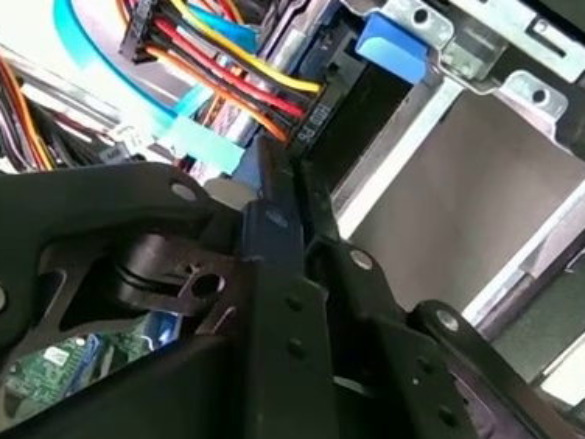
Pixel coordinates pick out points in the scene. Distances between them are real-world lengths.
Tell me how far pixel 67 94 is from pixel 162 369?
0.258 metres

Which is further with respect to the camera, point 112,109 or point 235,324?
point 112,109

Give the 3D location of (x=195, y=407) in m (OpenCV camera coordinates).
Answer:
(-0.012, 0.024, 0.077)

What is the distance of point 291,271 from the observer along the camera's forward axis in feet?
0.336

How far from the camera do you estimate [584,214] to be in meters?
0.159

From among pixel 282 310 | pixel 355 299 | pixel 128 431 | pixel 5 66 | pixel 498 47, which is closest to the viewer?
pixel 128 431

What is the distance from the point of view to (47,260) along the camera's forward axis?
0.084m

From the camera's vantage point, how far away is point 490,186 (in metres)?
0.228

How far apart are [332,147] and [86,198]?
0.277 feet

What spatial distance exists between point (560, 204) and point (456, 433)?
0.309ft

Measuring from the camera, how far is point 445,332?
0.117m

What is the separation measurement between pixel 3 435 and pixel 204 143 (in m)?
0.121

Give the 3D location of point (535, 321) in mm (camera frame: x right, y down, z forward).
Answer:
(63, 27, 166)

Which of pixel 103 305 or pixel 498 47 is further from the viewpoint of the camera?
pixel 498 47

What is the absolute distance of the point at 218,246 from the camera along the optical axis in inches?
4.45

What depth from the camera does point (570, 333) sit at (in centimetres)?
16.8

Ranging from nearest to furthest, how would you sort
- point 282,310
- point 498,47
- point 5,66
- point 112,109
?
point 282,310
point 498,47
point 5,66
point 112,109

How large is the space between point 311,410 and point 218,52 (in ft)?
0.332

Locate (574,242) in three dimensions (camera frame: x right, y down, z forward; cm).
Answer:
(7.0, 0.6, 15.9)

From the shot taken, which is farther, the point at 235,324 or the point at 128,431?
the point at 235,324

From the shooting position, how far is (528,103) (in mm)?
156

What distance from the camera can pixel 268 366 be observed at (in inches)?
3.09

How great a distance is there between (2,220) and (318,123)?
93mm
